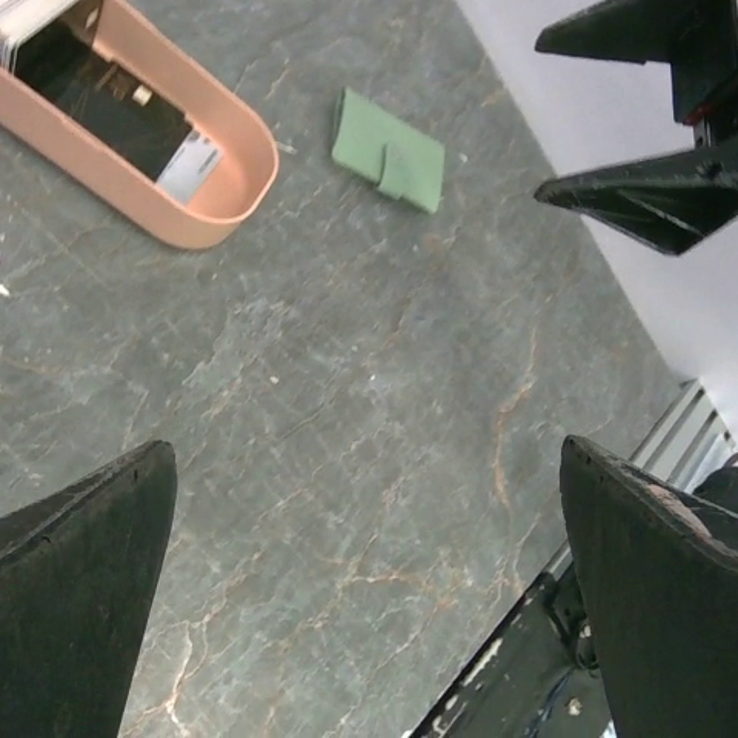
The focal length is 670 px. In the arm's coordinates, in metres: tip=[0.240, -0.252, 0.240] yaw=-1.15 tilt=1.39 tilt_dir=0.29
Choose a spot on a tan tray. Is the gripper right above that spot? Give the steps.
Tan tray: at (192, 223)
Going straight down, the gripper lands at: (93, 589)
Error right in the image: about 0.009 m
Error up in the image: about 0.196 m
Image right, in the arm's axes = (cos(yaw), sin(yaw)) = (cos(-1.15), sin(-1.15)) = (0.408, -0.913)
Image up, in the arm's axes = (-sin(yaw), cos(yaw)) = (0.913, 0.408)
Move = error right * image right + error up * image up = 0.009 * (0.408, -0.913) + 0.196 * (0.913, 0.408) = (0.183, 0.072) m
New position = tip + move = (0.240, -0.252) + (0.183, 0.072) = (0.423, -0.180) m
Distance to move = sqrt(0.183^2 + 0.072^2) = 0.197 m
Lined up (within 0.02 m)? 0.197 >= 0.02, so no
